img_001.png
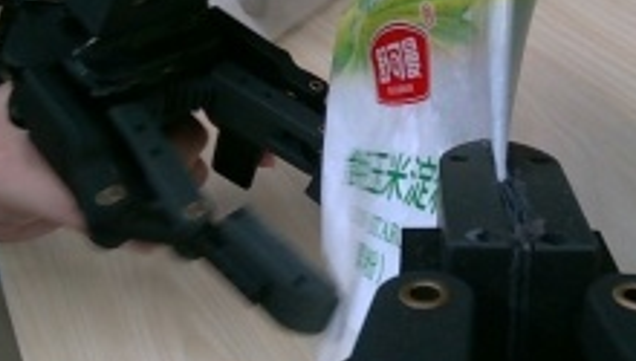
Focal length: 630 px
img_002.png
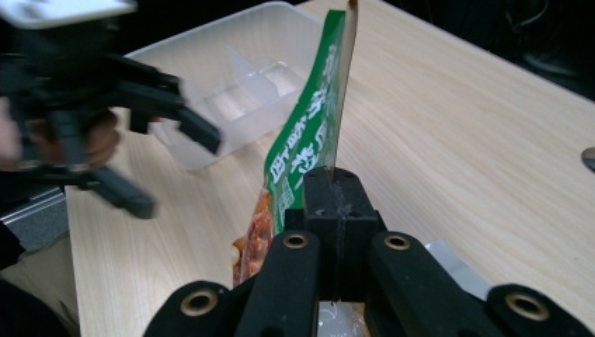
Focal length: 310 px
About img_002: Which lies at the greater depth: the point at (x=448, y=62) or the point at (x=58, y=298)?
point at (x=448, y=62)
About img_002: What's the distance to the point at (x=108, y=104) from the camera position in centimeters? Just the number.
21.9
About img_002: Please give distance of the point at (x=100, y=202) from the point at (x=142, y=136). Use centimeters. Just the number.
10.5
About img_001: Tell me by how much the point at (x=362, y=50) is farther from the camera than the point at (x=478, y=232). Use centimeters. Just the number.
8.6
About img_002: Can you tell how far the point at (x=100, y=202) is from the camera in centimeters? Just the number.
34.2
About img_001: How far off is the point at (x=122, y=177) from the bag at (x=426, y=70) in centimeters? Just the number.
10.0
